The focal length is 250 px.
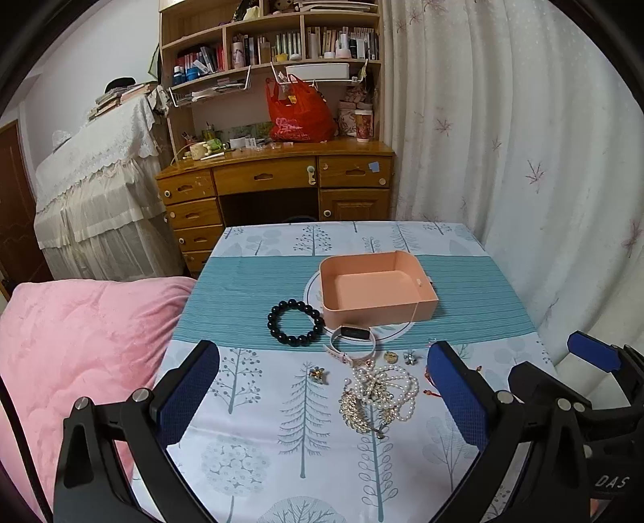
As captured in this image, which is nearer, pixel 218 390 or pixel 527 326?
pixel 218 390

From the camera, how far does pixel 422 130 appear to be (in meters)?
0.656

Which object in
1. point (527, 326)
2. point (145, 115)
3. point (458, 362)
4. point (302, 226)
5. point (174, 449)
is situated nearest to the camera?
point (458, 362)

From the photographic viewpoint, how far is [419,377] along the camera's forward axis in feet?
0.984

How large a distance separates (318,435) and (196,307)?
310mm

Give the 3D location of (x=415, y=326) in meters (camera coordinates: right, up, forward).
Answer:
(0.151, -0.086, 0.367)

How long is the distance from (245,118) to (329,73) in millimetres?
643

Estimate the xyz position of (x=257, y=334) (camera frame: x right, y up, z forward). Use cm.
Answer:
(-9.8, -9.6, 37.1)

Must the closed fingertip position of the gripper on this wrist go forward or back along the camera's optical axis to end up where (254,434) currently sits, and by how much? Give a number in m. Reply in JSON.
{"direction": "forward", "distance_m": 0.121}

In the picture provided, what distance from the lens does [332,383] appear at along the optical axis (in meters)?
0.306

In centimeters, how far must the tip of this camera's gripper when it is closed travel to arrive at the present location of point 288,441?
20.6

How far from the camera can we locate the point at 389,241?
548 millimetres

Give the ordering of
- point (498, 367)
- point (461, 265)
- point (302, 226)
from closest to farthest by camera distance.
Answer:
1. point (498, 367)
2. point (461, 265)
3. point (302, 226)

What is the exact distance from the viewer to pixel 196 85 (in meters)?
0.933

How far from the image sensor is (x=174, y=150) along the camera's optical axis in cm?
112.2

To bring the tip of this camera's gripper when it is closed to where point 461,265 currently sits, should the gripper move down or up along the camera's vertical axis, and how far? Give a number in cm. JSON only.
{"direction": "up", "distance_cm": 5.1}

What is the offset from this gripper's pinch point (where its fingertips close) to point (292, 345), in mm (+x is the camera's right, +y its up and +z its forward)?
(-42, -72, 221)

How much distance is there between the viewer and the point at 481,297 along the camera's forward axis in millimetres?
401

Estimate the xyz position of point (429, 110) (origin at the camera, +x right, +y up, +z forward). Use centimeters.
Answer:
(33.5, 50.1, 58.9)

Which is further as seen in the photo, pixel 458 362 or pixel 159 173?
pixel 159 173

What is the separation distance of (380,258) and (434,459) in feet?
1.136

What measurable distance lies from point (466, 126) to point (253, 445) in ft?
2.732

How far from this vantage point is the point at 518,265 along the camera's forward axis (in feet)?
1.298

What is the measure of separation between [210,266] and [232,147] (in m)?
0.981

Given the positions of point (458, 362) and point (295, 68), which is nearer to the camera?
point (458, 362)

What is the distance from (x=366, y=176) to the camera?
104.8 centimetres

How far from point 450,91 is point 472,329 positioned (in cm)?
66.8
